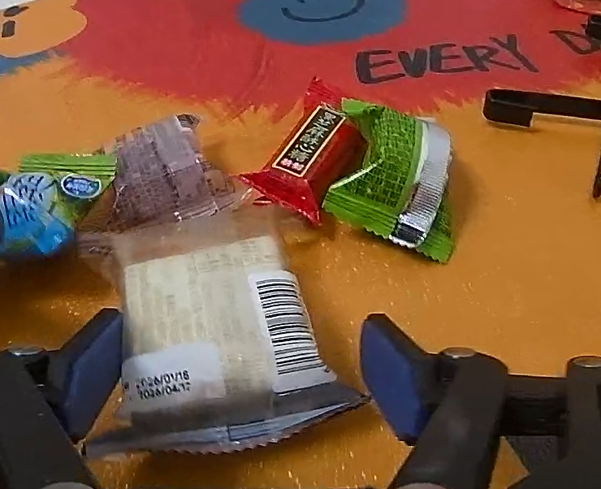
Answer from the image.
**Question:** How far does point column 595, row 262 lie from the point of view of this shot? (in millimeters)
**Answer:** Roughly 191 mm.

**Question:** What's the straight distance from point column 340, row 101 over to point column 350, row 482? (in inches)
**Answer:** It's about 5.7 in.

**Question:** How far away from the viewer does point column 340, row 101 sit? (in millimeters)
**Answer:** Estimated at 233 mm.

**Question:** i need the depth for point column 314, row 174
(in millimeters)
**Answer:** That's 199 mm.

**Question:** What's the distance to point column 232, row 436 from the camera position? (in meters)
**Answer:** Roughly 0.125 m from the viewpoint.

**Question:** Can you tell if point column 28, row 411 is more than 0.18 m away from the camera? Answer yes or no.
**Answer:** no

